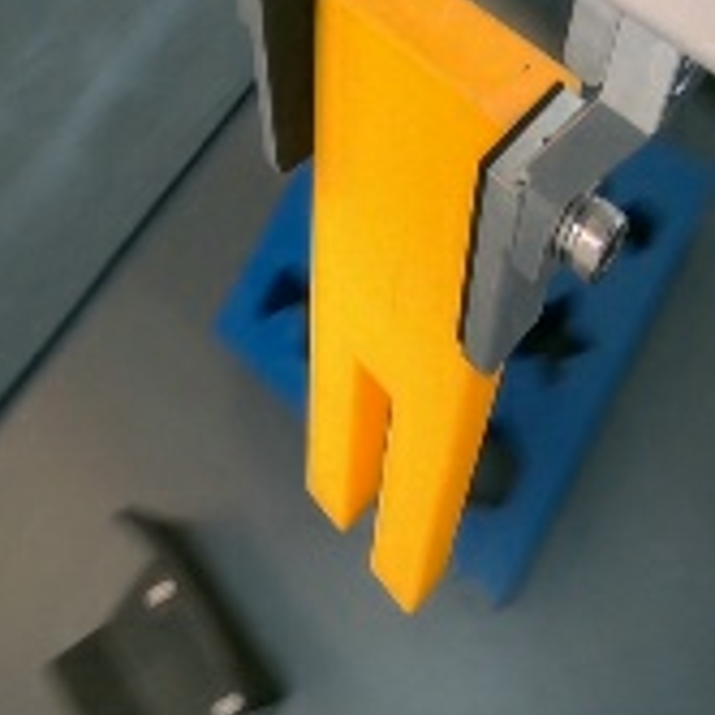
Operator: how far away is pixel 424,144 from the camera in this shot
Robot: 13.0 cm
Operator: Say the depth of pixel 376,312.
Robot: 16.7 cm
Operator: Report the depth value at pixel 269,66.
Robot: 13.9 cm
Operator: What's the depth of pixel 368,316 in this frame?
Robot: 17.2 cm
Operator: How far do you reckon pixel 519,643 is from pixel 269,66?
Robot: 34.7 cm
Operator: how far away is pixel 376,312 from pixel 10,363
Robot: 45.4 cm
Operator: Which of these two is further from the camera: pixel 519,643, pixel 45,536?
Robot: pixel 45,536
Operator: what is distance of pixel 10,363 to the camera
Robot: 52.7 cm
